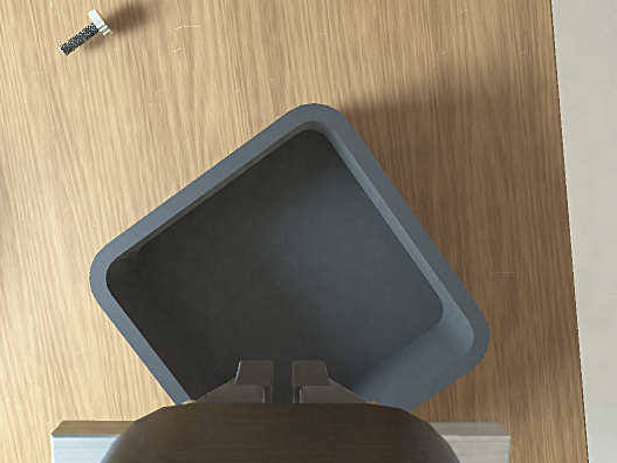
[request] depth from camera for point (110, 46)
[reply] 0.257 meters
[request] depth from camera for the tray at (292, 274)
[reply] 0.273 meters
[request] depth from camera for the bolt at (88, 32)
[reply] 0.246 meters
